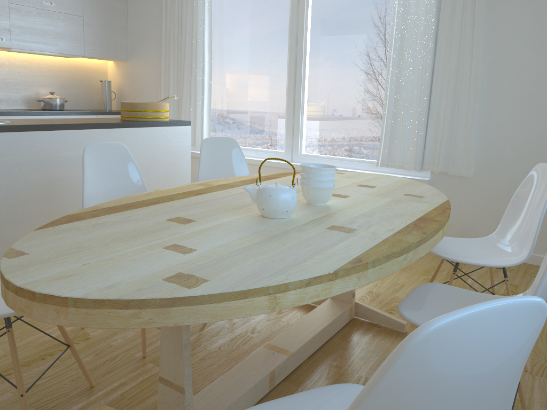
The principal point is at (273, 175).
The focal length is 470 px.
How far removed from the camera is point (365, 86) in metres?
4.19

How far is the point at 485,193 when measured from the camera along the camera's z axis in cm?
366

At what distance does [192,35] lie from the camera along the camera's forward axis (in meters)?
4.99

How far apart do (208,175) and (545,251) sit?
252 centimetres

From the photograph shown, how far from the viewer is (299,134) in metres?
4.59

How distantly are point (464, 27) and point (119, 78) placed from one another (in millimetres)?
4030

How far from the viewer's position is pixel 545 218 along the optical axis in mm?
3449

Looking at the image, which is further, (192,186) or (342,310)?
(342,310)

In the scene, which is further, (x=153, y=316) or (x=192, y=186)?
(x=192, y=186)

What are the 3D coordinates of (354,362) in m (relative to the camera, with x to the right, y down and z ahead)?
(0.36, 0.83, 2.11)

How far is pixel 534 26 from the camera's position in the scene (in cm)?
335

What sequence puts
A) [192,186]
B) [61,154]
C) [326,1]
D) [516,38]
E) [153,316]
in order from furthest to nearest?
[326,1]
[516,38]
[61,154]
[192,186]
[153,316]

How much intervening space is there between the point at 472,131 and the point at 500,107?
10.3 inches

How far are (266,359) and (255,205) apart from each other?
2.08 ft

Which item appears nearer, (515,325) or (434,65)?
(515,325)

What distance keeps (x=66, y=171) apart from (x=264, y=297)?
7.65ft

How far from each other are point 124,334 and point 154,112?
6.17 feet

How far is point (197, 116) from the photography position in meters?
5.06

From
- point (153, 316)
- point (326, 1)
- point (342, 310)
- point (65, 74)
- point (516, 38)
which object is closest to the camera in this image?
point (153, 316)

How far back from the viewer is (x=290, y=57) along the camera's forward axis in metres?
4.54

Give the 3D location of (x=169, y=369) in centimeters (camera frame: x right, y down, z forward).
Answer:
(-32, 60, 147)

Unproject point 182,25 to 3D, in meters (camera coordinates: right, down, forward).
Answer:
(-0.97, -1.59, 5.05)

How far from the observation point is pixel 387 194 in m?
2.21
